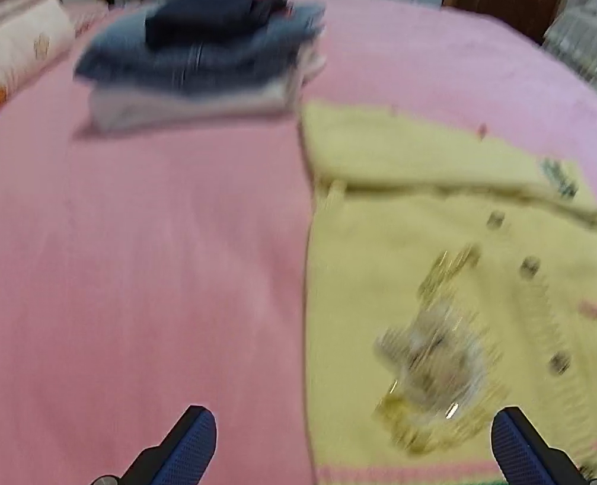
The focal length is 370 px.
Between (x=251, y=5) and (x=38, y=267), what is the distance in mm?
316

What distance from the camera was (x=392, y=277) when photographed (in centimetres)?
22.4

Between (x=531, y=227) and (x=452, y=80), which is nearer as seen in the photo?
(x=531, y=227)

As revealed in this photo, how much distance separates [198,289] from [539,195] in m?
0.317

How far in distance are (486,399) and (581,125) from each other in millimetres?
579

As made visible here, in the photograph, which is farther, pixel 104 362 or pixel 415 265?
pixel 415 265

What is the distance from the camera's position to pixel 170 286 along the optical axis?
227 mm

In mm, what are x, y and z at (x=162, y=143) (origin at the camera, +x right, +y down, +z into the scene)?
(-145, -109, 361)

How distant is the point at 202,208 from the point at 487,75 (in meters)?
0.596

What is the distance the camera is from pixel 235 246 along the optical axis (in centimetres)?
25.2

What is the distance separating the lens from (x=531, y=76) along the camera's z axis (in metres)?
0.639

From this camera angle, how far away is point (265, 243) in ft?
0.834

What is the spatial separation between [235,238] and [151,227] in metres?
0.069

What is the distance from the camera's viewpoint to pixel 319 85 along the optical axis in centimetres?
47.2

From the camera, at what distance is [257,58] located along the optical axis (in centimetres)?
35.3

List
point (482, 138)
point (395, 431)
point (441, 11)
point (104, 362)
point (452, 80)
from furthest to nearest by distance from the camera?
point (441, 11), point (452, 80), point (482, 138), point (104, 362), point (395, 431)

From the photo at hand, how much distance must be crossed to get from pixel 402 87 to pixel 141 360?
47.3 centimetres

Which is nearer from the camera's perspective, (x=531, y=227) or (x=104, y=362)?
(x=104, y=362)

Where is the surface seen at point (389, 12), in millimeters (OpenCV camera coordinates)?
(245, -738, 958)

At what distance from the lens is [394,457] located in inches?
5.90

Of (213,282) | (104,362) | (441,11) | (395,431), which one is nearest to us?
(395,431)

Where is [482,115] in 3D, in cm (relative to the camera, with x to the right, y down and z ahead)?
(24.0, -18.4, 43.4)

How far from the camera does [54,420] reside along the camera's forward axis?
160 millimetres
